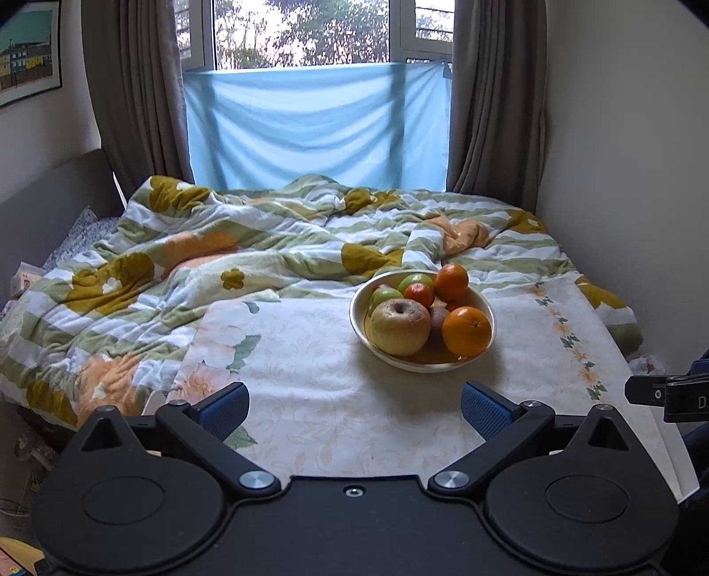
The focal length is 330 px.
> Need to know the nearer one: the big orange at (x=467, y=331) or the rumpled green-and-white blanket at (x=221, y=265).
big orange
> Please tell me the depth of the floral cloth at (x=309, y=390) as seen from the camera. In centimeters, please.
37.3
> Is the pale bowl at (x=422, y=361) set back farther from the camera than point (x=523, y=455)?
Yes.
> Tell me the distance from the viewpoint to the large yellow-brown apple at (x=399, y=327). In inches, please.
13.9
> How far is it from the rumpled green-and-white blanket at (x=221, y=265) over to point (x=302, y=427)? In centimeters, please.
63.4
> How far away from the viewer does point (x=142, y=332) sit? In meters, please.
0.709
